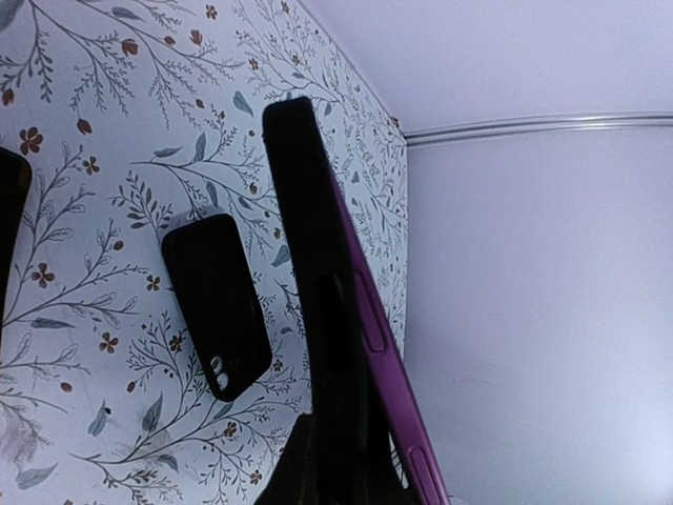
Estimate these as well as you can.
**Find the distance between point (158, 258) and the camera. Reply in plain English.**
Point (158, 258) has a depth from the camera of 0.238 metres.

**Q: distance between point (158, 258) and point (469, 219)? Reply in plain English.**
The segment joining point (158, 258) and point (469, 219) has a length of 0.688 metres.

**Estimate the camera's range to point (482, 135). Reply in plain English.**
From where the picture was taken, point (482, 135) is about 0.772 metres away.

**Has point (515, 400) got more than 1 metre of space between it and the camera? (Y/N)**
N.

